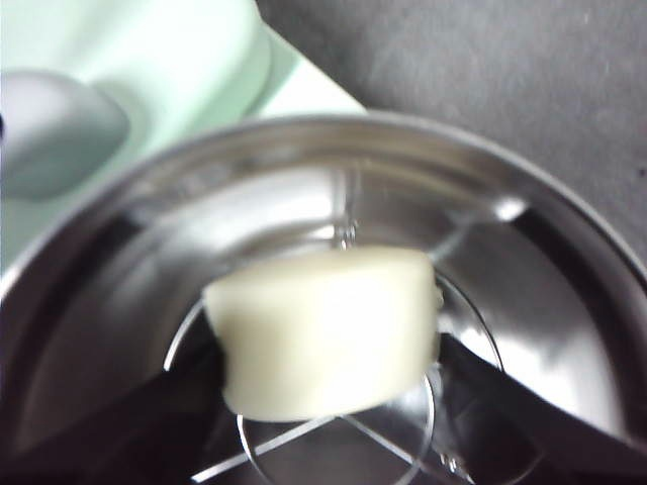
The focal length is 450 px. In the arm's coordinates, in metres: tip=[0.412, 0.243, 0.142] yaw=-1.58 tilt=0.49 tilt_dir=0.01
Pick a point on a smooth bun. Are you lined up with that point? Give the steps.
Smooth bun: at (325, 333)
Where the gripper would land: (335, 350)
Offset right in the image ≈ -0.002 m
Offset up in the image ≈ 0.006 m
Image right, in the arm's axes = (cos(yaw), sin(yaw)) = (cos(-1.58), sin(-1.58)) = (-0.009, -1.000)
Image up, in the arm's axes = (-sin(yaw), cos(yaw)) = (1.000, -0.009)
Move = offset right × image right + offset up × image up = -0.002 × (-0.009, -1.000) + 0.006 × (1.000, -0.009) = (0.006, 0.002) m
New position = tip + move = (0.412, 0.243) + (0.006, 0.002) = (0.418, 0.245) m
Length of the move = √(0.006² + 0.002²) = 0.006 m
Lined up (within 0.02 m)? 0.006 < 0.02, so yes
